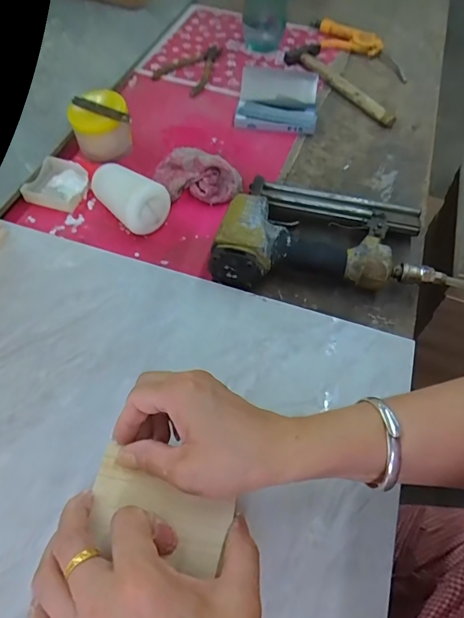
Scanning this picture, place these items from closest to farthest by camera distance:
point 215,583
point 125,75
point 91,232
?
point 215,583 → point 91,232 → point 125,75

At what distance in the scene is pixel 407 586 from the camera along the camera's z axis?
373 mm

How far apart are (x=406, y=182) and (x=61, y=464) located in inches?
21.87

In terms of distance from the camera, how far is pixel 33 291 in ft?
1.456

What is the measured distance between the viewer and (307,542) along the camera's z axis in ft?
1.095

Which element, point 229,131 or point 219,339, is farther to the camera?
point 229,131

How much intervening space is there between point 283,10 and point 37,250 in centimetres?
64.9

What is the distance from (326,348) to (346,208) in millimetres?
191

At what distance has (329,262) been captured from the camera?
462mm

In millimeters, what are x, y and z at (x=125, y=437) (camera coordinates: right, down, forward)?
(-78, 93, 304)

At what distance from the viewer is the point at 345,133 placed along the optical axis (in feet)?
2.131

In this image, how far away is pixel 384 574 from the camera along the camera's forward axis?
13.04 inches

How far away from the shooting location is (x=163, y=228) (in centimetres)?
54.2

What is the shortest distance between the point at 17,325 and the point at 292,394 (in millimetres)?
285

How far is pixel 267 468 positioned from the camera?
25.9cm

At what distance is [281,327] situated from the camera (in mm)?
443

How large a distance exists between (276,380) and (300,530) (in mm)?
131

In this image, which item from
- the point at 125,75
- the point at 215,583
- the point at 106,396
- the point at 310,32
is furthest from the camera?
the point at 310,32

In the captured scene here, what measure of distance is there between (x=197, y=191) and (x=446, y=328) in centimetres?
42.1

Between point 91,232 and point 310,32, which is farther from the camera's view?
point 310,32

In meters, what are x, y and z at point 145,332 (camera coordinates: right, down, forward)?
(-0.087, 0.024, 0.426)

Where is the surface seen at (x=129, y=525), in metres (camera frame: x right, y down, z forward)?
(-0.060, 0.126, 0.244)

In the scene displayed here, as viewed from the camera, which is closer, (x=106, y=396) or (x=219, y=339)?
(x=106, y=396)
